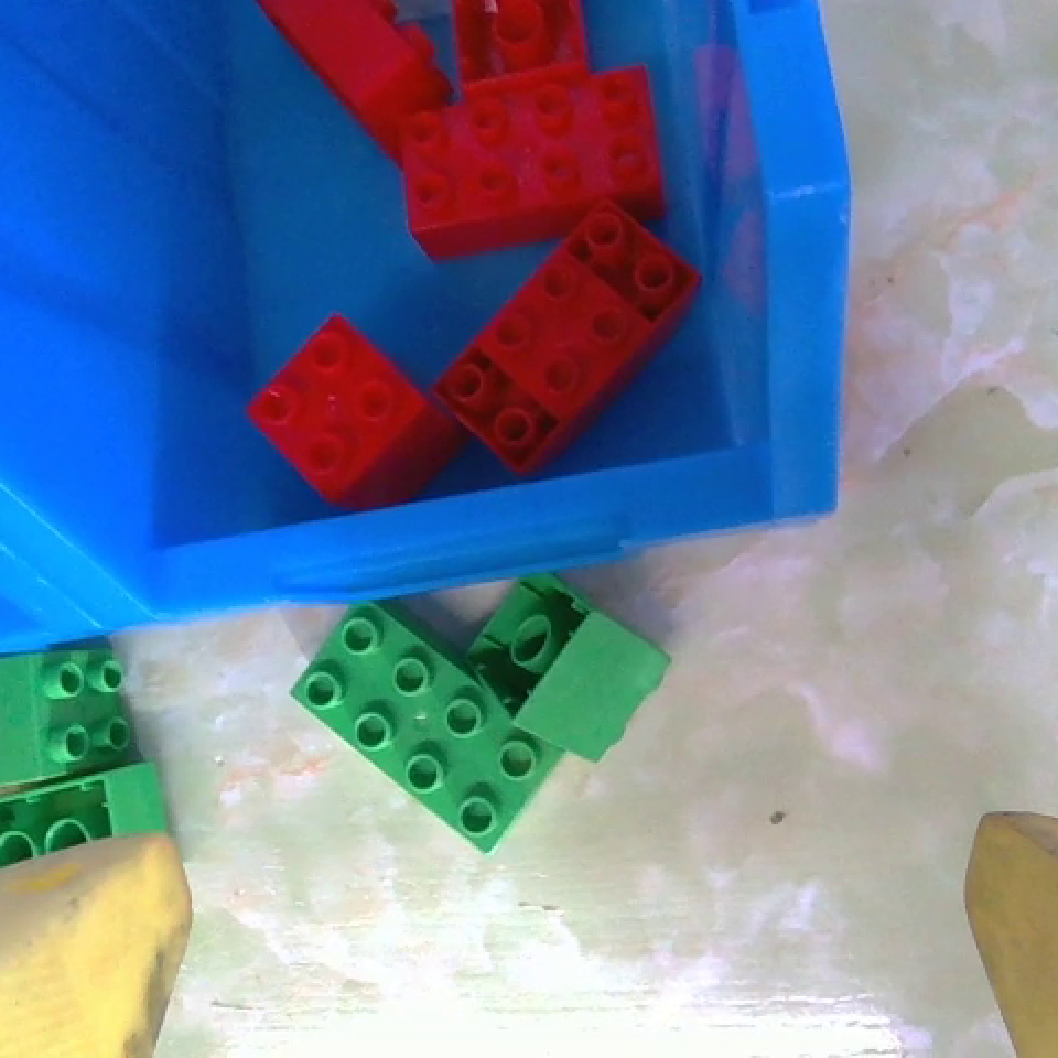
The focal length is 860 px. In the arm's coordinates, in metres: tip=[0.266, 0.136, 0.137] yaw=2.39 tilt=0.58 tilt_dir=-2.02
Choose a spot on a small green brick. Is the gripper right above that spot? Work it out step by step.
Small green brick: pixel (3, 832)
Where the gripper would land: (670, 734)
Error right in the image: about -0.174 m
Error up in the image: about -0.023 m
Image right, in the arm's axes = (cos(yaw), sin(yaw)) = (cos(2.39), sin(2.39)) = (-0.731, 0.683)
Image up, in the arm's axes = (-sin(yaw), cos(yaw)) = (-0.683, -0.731)
Move = error right * image right + error up * image up = -0.174 * (-0.731, 0.683) + (-0.023) * (-0.683, -0.731) = (0.143, -0.102) m
New position = tip + move = (0.266, 0.136) + (0.143, -0.102) = (0.409, 0.034) m
Distance to move = sqrt(0.143^2 + (-0.102)^2) = 0.176 m
Lined up (within 0.02 m)? 0.176 >= 0.02, so no
